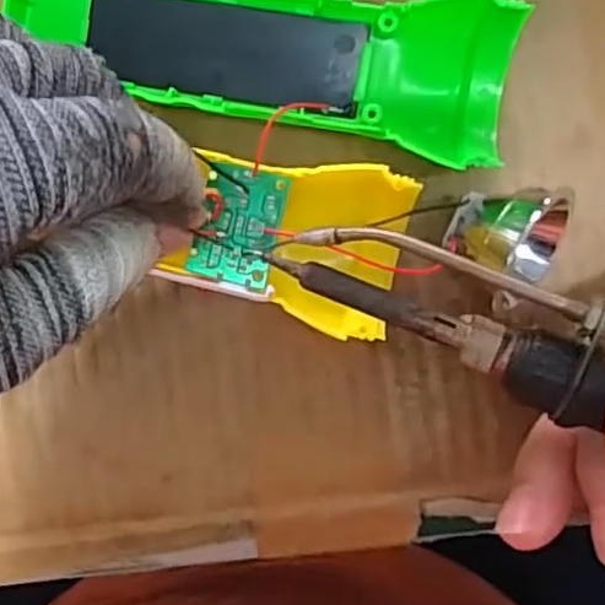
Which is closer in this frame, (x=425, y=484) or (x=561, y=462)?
(x=561, y=462)

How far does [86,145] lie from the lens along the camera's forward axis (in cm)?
15.3

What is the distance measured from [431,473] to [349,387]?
1.59 inches

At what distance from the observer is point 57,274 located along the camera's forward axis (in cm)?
17.5

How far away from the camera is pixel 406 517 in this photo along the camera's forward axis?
26.7 cm

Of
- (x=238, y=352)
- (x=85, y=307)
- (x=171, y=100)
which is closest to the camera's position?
(x=85, y=307)

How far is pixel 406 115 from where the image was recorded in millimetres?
251

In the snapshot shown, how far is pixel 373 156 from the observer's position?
0.256 metres

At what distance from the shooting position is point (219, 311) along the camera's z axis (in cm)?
25.4

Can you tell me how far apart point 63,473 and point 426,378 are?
12.8cm

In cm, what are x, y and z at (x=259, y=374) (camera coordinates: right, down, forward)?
(-1.5, 2.4, 25.8)

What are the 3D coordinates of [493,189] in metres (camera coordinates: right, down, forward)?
(0.062, -0.038, 0.257)

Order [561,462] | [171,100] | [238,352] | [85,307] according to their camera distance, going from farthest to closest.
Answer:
[238,352]
[171,100]
[561,462]
[85,307]

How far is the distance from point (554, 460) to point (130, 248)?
0.402ft

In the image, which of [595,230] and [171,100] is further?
[595,230]

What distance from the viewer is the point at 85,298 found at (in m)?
0.179

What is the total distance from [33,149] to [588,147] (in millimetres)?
188

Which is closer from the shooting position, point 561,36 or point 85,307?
point 85,307

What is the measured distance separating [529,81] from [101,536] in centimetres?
21.3

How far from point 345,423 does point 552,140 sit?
0.117m

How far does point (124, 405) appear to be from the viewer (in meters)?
0.256

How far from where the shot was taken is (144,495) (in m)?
0.259

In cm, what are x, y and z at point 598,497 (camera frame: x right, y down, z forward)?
(7.2, 4.8, 20.1)
